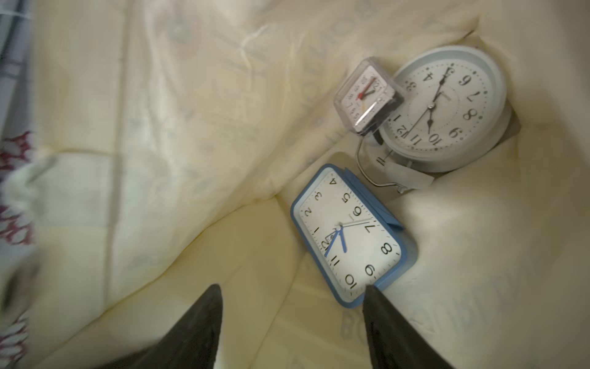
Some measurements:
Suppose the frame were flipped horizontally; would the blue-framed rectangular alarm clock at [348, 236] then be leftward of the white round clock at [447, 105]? no
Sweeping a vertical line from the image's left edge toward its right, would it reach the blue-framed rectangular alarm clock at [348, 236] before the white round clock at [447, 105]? yes
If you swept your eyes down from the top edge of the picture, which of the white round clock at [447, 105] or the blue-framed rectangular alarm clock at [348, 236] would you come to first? the white round clock
